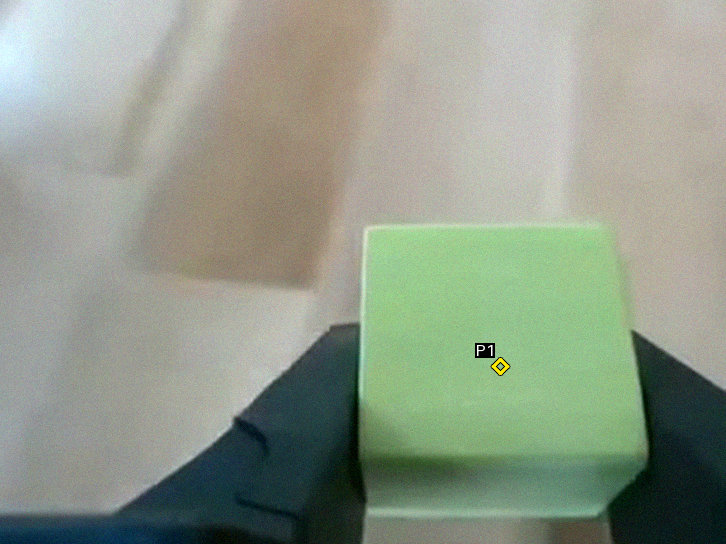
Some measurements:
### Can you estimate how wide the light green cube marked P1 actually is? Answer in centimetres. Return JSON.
{"answer_cm": 3.1}

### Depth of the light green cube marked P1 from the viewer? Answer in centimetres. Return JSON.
{"answer_cm": 8.4}

